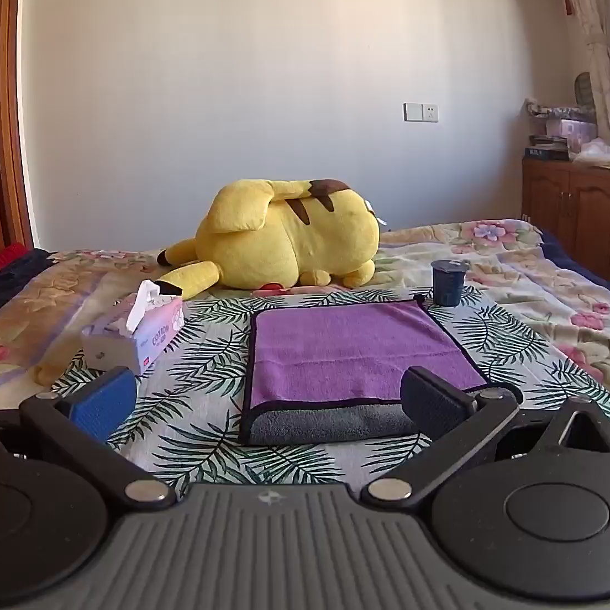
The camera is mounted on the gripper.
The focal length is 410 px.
Which should a helper touch first if told to work through the objects from right to left in this photo, the dark blue cup or the yellow plush toy? -> the dark blue cup
To stack the yellow plush toy on top of the dark blue cup, which way across the picture must the yellow plush toy be moved, right or left? -> right
If a grasp were aimed at the exact centre of this view, on which side of the gripper would the tissue box at pixel (137, 334) be, left or right? -> left
If someone looks at this photo as it is, which side, left or right, should they search for the tissue box at pixel (137, 334)? -> left
